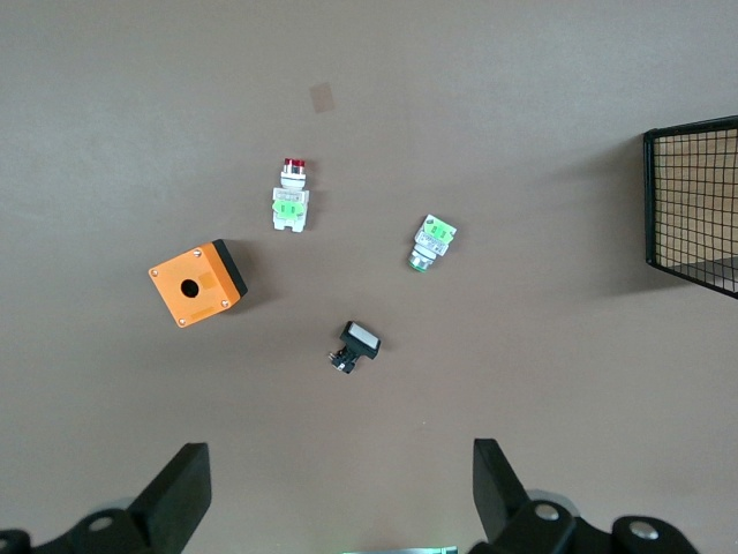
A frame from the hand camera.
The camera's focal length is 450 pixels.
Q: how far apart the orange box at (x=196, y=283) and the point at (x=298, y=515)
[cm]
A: 38.6cm
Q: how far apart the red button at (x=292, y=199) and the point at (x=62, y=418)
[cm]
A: 46.8cm
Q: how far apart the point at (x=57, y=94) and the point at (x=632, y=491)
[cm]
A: 90.1cm
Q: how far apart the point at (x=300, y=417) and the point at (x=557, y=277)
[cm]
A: 38.4cm
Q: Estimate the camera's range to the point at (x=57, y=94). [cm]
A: 51.9cm
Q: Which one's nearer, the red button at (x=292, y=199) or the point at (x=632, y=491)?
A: The red button at (x=292, y=199)
